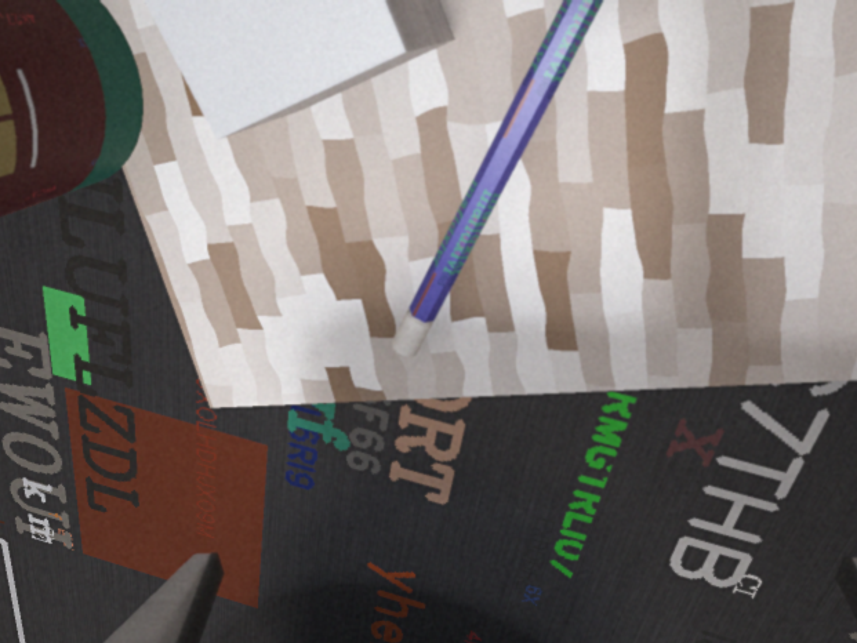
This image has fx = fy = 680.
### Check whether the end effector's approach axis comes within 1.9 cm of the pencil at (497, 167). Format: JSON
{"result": false}

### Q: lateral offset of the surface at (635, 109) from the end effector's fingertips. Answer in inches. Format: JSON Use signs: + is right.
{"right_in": 1.0}

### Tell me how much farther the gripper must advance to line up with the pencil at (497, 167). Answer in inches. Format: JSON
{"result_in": 2.9}

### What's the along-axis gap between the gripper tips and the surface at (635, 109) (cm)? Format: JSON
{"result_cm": 7.8}

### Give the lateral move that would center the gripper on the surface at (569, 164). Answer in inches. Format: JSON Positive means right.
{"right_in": 0.5}

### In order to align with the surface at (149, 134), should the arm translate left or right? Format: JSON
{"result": "left"}

